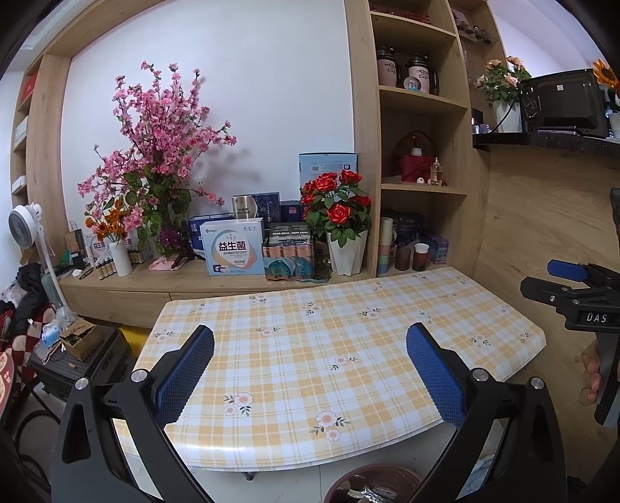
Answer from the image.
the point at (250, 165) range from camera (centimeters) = 113.0
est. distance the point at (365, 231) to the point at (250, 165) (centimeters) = 66.8
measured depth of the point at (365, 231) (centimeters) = 93.1
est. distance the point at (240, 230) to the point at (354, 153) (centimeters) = 63.1
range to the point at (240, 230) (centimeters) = 95.5
